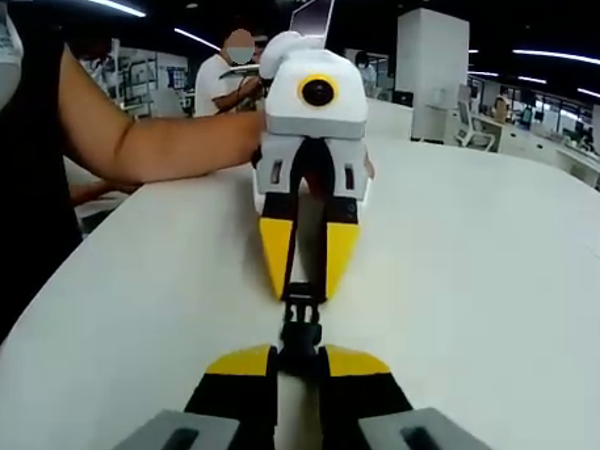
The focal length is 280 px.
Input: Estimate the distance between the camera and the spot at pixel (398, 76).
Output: 444 cm.
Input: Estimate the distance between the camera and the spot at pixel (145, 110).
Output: 480 cm.
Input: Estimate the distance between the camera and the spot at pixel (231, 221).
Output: 25 cm.
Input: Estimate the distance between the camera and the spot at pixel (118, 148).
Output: 31 cm.
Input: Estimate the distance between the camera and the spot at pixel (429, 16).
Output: 326 cm.
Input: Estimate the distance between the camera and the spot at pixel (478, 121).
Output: 267 cm.
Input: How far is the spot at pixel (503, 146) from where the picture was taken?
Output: 221 cm.
